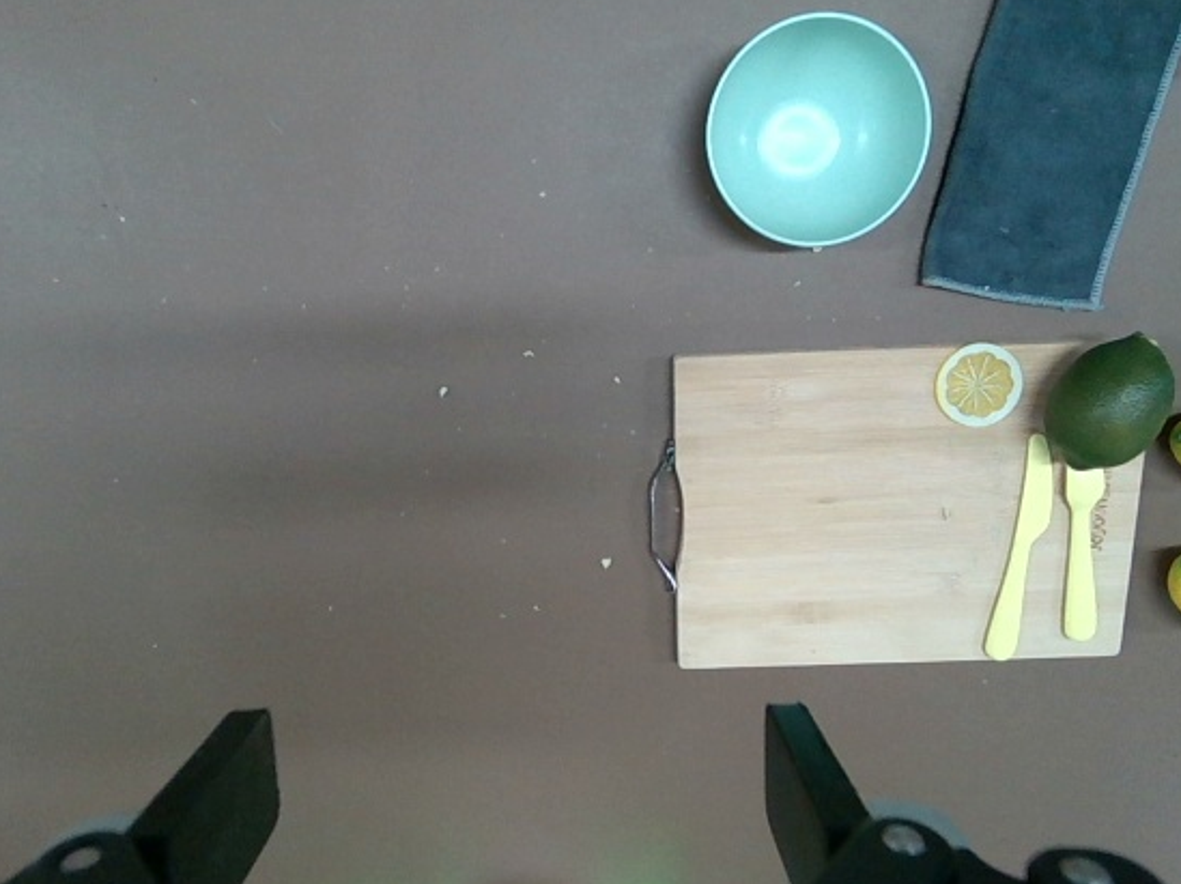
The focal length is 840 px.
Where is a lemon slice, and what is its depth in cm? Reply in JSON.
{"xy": [982, 379], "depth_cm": 56.2}
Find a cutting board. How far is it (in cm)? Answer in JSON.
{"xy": [846, 515], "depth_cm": 59.0}
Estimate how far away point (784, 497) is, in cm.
58.8
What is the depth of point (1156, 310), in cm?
56.3
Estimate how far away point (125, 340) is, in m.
0.585
